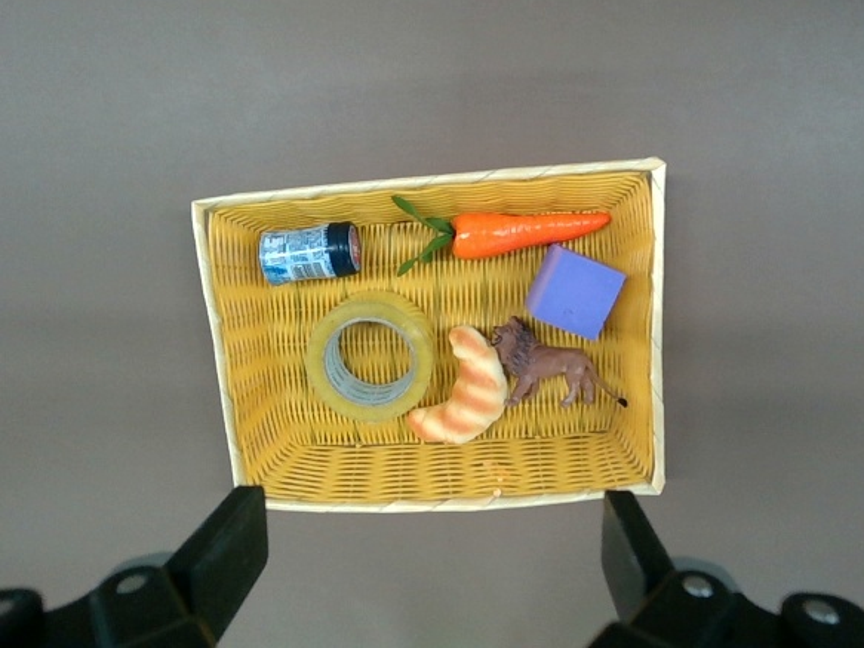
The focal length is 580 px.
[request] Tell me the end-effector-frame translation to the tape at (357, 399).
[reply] The TCP reaches the tape at (357, 399) after a tool-frame translation of 0.094 m to the left, 0.076 m down and 0.349 m forward.
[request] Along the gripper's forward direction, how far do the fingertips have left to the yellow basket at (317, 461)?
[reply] Still 0.375 m.
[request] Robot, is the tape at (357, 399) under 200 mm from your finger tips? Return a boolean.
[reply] false
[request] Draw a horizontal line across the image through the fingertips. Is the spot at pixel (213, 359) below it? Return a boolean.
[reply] False.
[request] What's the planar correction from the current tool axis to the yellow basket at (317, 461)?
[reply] Move 0.140 m to the left and 0.146 m down.
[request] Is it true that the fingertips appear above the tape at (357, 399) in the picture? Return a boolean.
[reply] False.
